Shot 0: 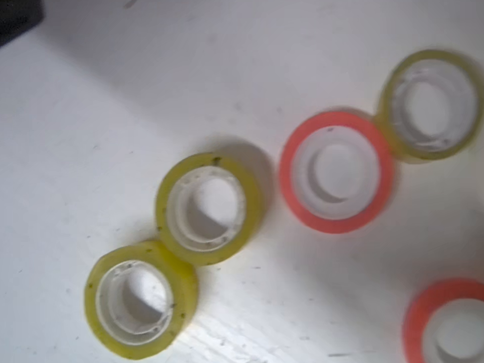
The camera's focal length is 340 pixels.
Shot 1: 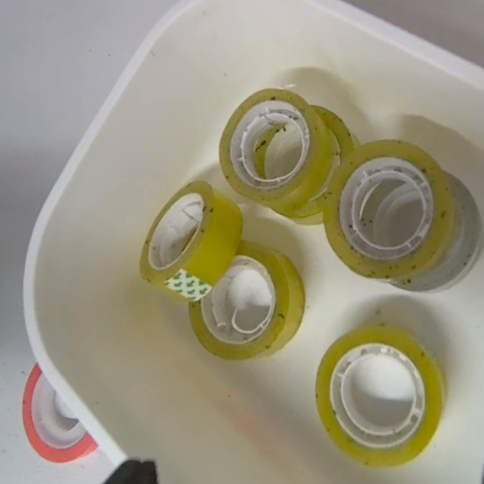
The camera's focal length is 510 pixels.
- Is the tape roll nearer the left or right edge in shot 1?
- Right
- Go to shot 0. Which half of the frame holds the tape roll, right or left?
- Left
